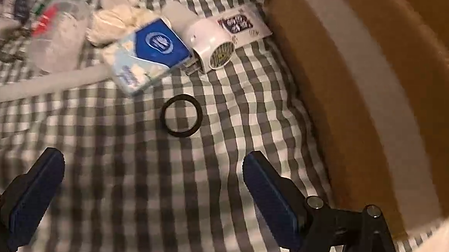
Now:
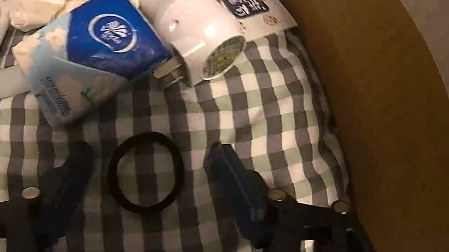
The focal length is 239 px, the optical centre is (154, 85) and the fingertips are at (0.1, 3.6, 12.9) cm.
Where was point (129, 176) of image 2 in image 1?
[172, 118]
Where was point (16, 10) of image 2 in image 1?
[95, 30]
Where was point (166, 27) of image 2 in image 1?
[188, 39]
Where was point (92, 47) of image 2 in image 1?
[149, 51]
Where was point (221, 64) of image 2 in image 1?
[221, 59]
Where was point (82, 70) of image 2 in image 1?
[145, 62]
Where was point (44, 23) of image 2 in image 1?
[116, 38]
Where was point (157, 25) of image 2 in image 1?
[183, 38]
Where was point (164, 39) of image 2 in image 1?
[188, 45]
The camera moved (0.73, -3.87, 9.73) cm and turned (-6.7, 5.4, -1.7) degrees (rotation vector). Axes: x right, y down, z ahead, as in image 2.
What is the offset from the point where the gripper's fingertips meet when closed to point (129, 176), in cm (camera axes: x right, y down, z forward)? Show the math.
Same point in image 1: (172, 118)
Lens distortion: small
With the camera's turn undone = (172, 118) rotated by (6.7, -5.4, 1.7) degrees = (149, 90)
Shift in y = 90 - 176 = -86 px
Pixels from centre = 90 - 85 = 5 px
Depth = (focal length * move down - pixels from centre * move ahead) / shift = (239 * (-3.87) - 5 * 9.73) / (-86) = (-924.93 - 48.65) / (-86) = -973.58 / (-86) = 11.3 cm
Right of the camera: about -1.3 cm
Down from the camera: about 4.6 cm
From the fingertips = (right, down, depth) - fingertips = (-1.3, 4.6, 11.3) - (0.1, 3.6, 12.9) = (-1.4, 1.0, -1.6) cm
If I closed now, would that point be between the fingertips? yes
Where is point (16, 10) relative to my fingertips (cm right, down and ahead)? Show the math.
Same point in image 1: (95, 30)
Lens distortion: too large to triangulate
Depth: about 13.8 cm
Right of the camera: about -9.5 cm
Down from the camera: about -5.1 cm
From the fingertips = (right, down, depth) - fingertips = (-9.5, -5.1, 13.8) - (0.1, 3.6, 12.9) = (-9.6, -8.7, 0.9) cm
If I closed now, would that point be between the fingertips? no
